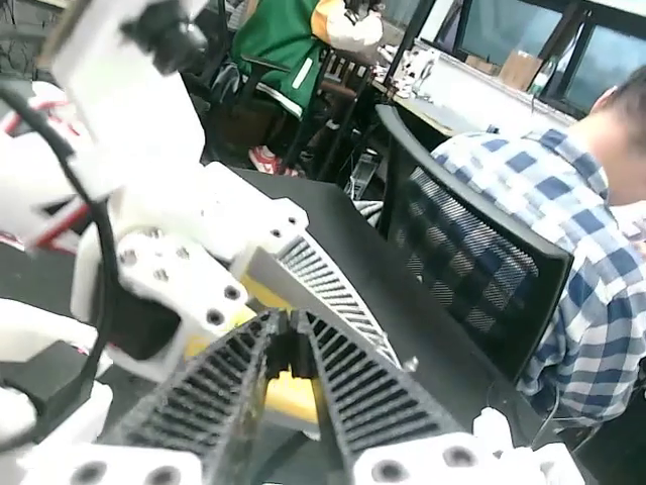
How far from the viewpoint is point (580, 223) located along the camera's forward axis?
60.4 cm

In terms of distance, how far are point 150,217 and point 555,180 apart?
0.635 meters

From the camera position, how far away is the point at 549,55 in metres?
2.490

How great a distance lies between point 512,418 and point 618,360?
0.203 metres

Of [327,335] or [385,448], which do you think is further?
[327,335]

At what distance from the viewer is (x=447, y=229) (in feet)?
2.284

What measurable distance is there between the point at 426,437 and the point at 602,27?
291.9cm

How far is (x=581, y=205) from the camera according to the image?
2.041 feet

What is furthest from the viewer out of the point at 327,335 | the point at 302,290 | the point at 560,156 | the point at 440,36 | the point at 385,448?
the point at 440,36

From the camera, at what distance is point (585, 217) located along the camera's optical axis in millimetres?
609

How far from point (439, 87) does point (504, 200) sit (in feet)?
6.534

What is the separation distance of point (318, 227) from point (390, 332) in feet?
0.697

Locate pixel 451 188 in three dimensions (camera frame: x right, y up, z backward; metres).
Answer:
(0.180, 0.066, -0.614)

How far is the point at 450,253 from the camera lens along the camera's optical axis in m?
0.702

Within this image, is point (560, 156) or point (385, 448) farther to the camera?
point (560, 156)

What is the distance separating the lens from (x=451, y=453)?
0.257 feet

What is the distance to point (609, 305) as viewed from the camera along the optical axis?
0.589 metres

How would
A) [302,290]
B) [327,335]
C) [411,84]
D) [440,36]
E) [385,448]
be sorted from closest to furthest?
[385,448] < [327,335] < [302,290] < [411,84] < [440,36]

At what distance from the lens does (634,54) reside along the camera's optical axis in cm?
232.9

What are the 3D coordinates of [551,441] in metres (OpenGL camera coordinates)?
(0.263, -0.228, -0.516)

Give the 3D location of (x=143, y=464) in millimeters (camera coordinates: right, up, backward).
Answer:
(-25, -33, -67)

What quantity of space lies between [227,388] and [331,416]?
21 mm
